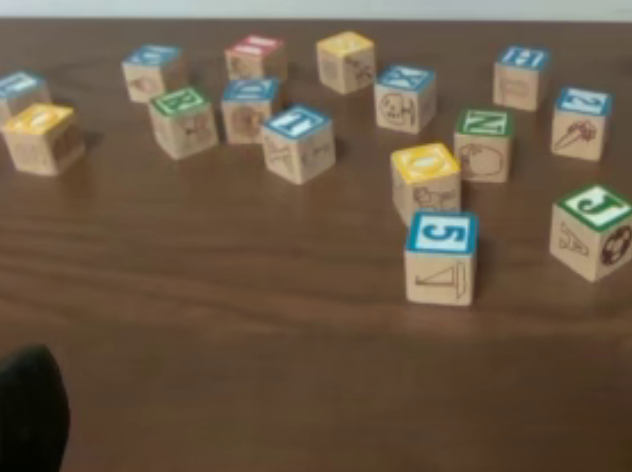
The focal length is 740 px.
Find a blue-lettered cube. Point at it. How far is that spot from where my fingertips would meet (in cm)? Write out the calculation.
Where the fingertips would meet: at (424, 411), depth ≈ 9.5 cm
Blue-lettered cube: at (404, 90), depth ≈ 45.4 cm
Ahead = object depth - fingertip depth = 45.4 - 9.5 = 35.9 cm
Right of the fingertips ≈ -1.3 cm
Down from the fingertips ≈ -6.5 cm
Straight-line distance = √(ahead² + right² + down²) = √(35.9² + (-1.3)² + (-6.5)²) = 36.5 cm
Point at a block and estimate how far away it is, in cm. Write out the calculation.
Location: (598, 220)
Edge pixels: (554, 210), (631, 254)
Apparent span = √((631 - 554)² + (254 - 210)²) = 89 px
Physical span ≈ 4.4 cm
Depth = focal length × physical span / apparent span = 740 × 4.4 / 89 = 36.6 cm
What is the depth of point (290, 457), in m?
0.274
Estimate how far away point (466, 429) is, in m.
0.283
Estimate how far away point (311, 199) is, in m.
0.410
